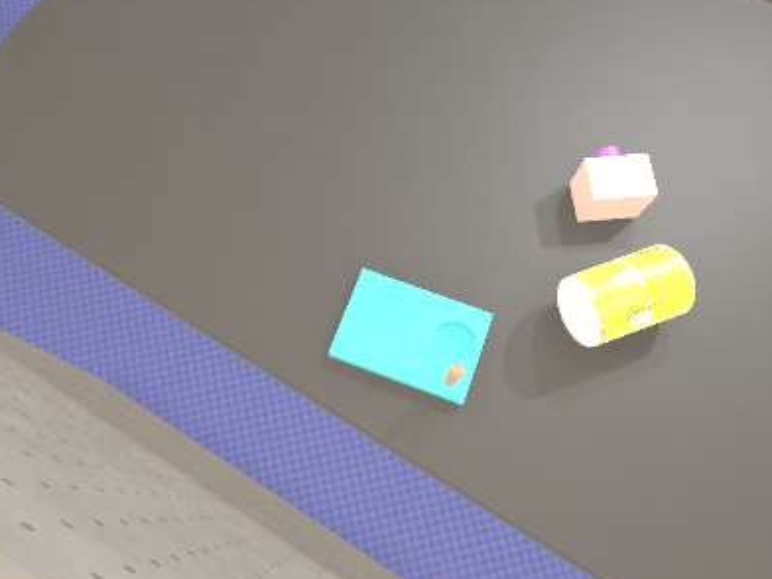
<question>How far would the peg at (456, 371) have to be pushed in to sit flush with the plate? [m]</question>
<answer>approx. 0.041 m</answer>
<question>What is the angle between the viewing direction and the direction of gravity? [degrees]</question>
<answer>approx. 20°</answer>
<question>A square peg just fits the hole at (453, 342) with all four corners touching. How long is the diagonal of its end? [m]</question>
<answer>approx. 0.046 m</answer>
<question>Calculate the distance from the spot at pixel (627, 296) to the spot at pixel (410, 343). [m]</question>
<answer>approx. 0.213 m</answer>
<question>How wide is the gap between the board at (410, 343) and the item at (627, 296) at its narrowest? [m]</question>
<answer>approx. 0.069 m</answer>
